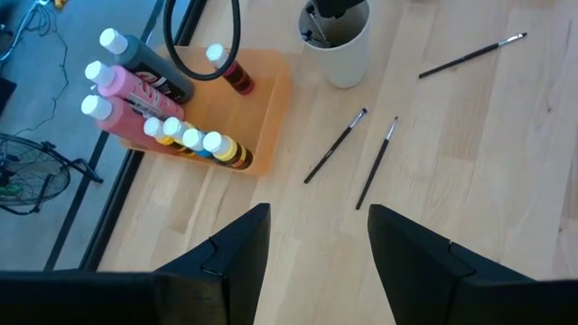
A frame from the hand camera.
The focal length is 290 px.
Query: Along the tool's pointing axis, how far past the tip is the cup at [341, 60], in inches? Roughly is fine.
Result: 11 inches
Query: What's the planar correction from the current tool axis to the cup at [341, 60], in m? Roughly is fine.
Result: 0.05 meters right, 0.05 meters up
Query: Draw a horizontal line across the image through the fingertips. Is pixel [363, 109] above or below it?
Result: above
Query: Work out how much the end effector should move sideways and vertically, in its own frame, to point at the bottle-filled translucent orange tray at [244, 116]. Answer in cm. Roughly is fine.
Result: 9 centimeters left, 4 centimeters down
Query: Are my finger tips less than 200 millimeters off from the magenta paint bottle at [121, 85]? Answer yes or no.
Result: no
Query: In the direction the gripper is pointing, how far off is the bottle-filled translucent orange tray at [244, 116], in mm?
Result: 392 millimeters
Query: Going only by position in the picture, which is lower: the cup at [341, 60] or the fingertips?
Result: the fingertips
